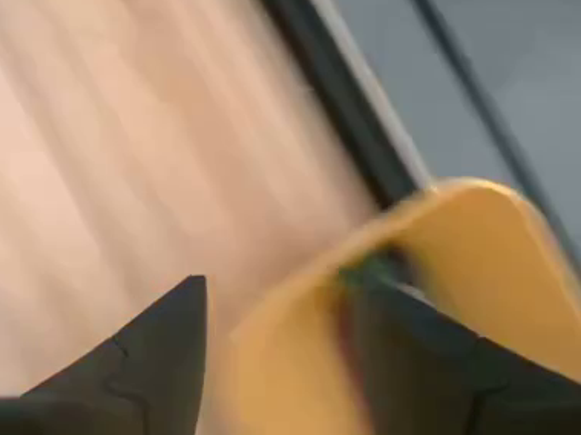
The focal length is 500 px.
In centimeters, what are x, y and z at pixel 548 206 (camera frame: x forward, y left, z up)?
(154.3, -74.9, 3.5)

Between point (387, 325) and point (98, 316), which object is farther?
point (98, 316)

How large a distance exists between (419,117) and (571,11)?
0.778m

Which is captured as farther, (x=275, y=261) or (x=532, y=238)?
(x=275, y=261)

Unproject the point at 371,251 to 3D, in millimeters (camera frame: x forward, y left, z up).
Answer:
(255, -40, -17)

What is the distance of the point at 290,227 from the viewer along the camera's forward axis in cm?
25.5

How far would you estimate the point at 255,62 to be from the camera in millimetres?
262

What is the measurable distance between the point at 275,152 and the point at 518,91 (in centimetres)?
153.0

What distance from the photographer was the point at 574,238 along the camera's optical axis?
156.2cm

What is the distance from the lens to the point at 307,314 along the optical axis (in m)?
0.248

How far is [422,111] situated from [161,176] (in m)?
1.284

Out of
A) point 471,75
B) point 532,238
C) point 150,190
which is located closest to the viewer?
point 532,238

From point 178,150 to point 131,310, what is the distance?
7.8cm

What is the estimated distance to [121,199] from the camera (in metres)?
0.222

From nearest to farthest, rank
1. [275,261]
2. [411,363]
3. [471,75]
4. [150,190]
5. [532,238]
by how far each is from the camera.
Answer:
[411,363] → [532,238] → [150,190] → [275,261] → [471,75]

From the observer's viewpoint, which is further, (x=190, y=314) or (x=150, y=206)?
(x=150, y=206)

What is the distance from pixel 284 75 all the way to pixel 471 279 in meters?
0.139

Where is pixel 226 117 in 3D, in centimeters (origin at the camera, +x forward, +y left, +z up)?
(25.0, 3.3, 5.1)

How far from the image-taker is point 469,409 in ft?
0.219

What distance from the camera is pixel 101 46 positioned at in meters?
0.229

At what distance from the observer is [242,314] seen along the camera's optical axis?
0.237m

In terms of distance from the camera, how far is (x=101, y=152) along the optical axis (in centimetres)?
22.1

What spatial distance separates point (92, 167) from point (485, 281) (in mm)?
186
